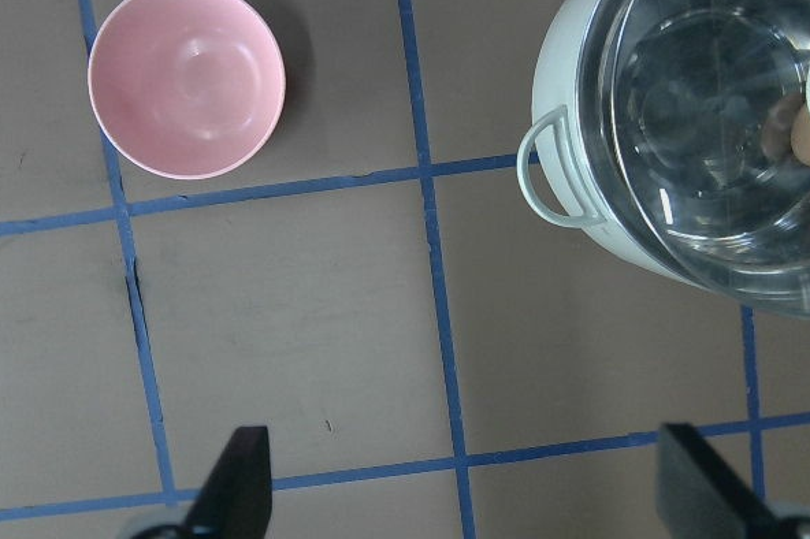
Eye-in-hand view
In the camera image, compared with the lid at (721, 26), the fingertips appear lower.
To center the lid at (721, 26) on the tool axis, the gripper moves 20.4 cm right and 15.6 cm up.
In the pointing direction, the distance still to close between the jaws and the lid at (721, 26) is 29.5 cm.
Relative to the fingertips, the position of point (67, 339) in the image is higher.
